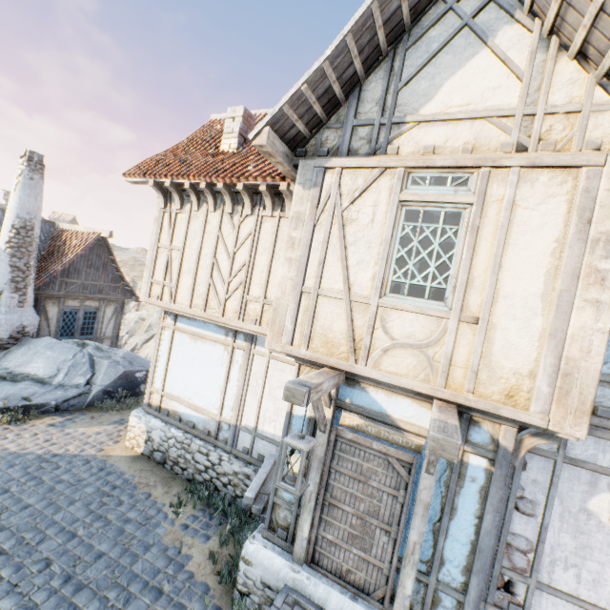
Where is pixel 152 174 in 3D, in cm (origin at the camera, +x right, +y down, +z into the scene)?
(-360, -306, 717)

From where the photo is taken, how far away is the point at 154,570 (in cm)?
505

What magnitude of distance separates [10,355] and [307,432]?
11.7 meters

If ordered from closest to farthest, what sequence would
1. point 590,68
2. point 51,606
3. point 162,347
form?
point 590,68 < point 51,606 < point 162,347

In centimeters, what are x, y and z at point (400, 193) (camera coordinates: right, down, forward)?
(129, -149, 409)

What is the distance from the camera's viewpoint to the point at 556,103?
3641mm

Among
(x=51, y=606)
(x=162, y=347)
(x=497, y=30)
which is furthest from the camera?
(x=162, y=347)

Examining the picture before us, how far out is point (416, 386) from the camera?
3877mm

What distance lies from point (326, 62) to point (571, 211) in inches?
137

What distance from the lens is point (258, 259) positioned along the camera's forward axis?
21.0 feet

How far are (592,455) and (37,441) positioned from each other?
37.3ft

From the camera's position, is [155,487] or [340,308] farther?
[155,487]

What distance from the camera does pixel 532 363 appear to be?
3.43m

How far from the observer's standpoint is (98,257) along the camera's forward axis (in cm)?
1376

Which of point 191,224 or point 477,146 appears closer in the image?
point 477,146

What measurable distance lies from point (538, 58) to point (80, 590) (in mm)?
9590

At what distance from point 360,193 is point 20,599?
24.5 feet

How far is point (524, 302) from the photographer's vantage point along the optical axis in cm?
349

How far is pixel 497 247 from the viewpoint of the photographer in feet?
11.8

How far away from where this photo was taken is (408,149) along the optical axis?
432 cm

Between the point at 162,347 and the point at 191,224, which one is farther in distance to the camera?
the point at 162,347

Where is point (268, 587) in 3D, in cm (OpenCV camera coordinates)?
(-55, 422, 455)

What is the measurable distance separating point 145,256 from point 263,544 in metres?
78.2
